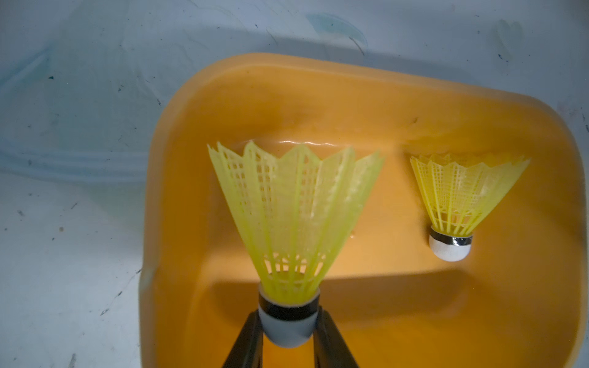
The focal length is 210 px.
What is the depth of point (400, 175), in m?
0.171
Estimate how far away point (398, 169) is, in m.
0.170
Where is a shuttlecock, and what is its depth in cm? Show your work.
Position in the image: (465, 184)
Opposite edges: (469, 155), (469, 249)
Size in pixels = 249 - 155 = 94 px
Real size ≈ 6.5 cm
Distance = focal length · real size / size in pixels = 210 · 6.5 / 94 = 14.5 cm
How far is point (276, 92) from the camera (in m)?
0.101
